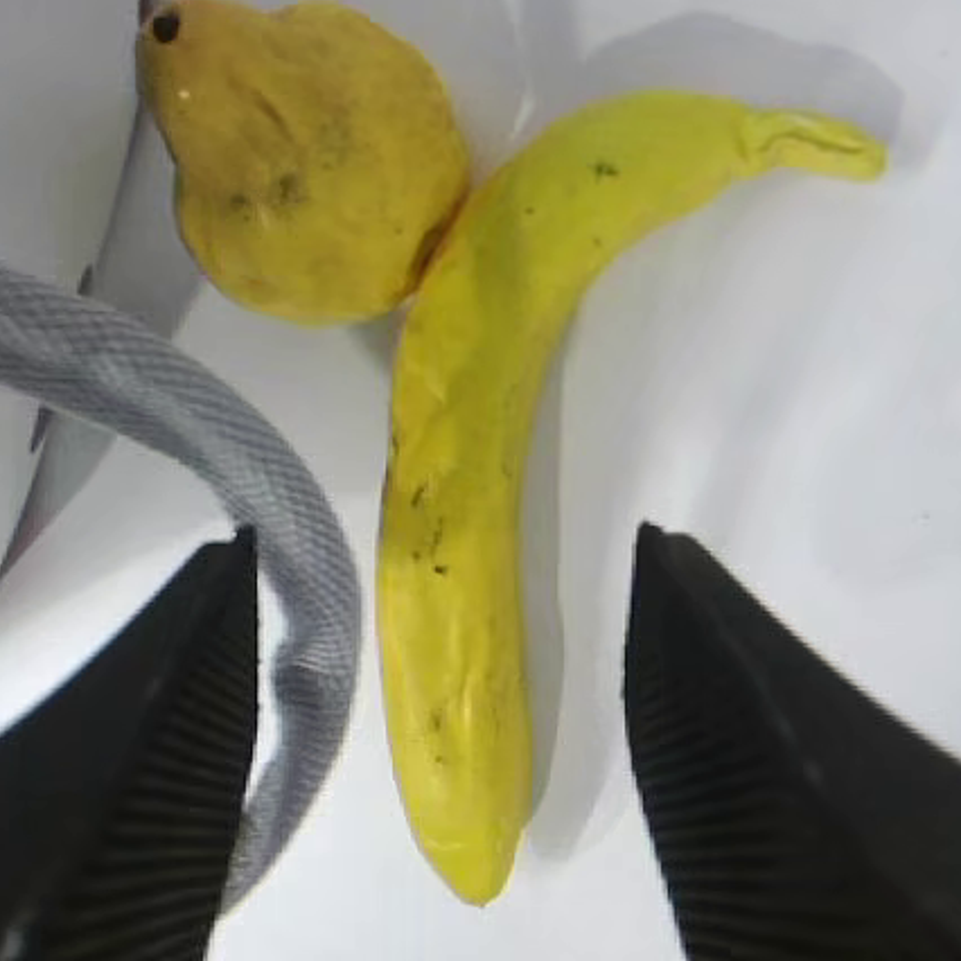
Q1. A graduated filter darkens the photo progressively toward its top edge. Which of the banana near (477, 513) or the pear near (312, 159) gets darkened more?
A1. the pear

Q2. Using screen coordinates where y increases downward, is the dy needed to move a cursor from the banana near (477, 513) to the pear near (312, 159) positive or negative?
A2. negative

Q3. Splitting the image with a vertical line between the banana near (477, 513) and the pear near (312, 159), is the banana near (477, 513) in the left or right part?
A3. right

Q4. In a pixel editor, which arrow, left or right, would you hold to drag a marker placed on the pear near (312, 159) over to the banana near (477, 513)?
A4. right

